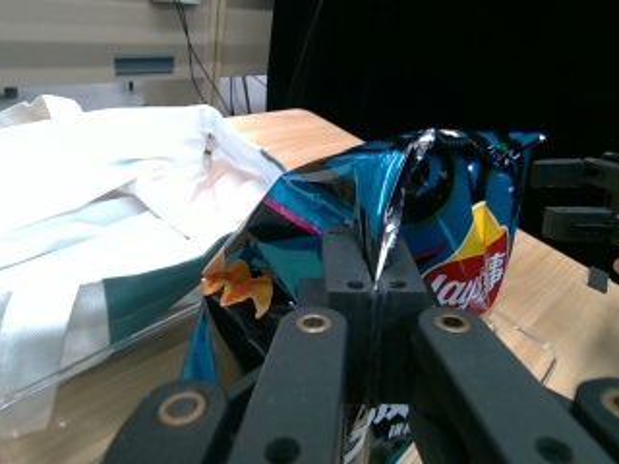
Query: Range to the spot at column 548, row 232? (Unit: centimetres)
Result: 30 centimeters
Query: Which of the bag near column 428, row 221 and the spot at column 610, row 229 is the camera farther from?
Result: the spot at column 610, row 229
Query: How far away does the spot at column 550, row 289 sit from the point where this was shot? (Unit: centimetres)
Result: 44 centimeters
